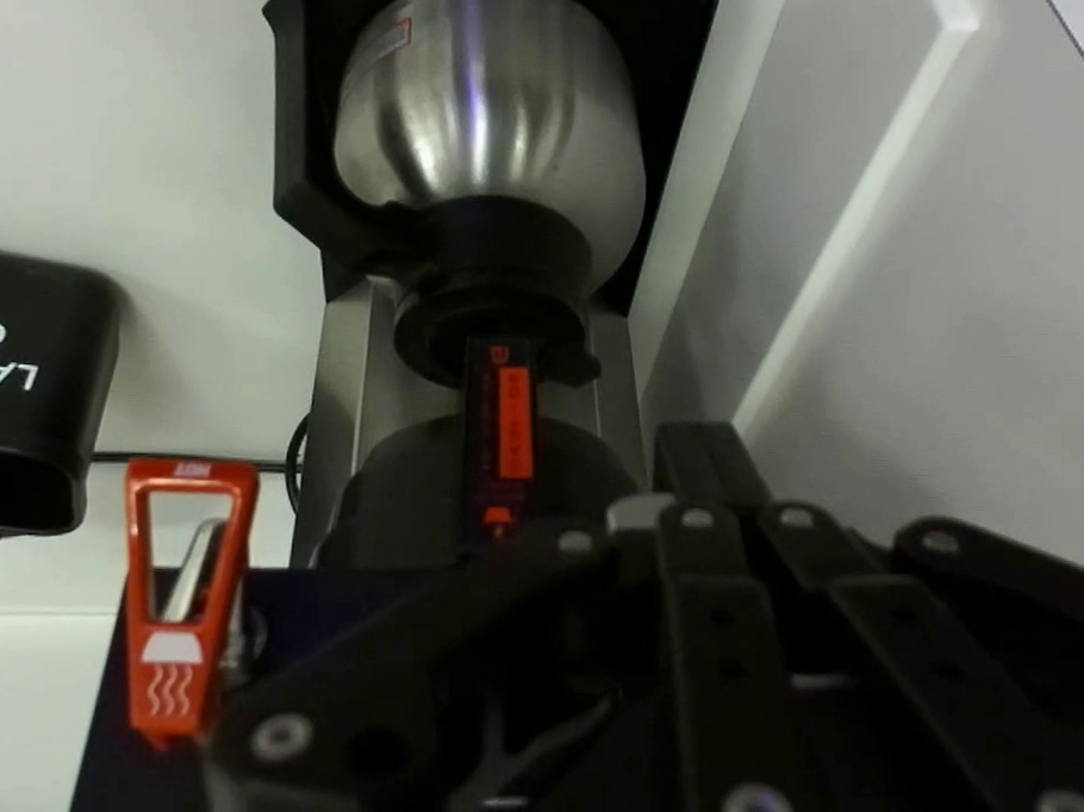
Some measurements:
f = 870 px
longest side of the red tap handle (centimetres):
5.8
gripper opening for the red tap handle (centimetres):
2.2
depth at the red tap handle (centimetres):
18.5
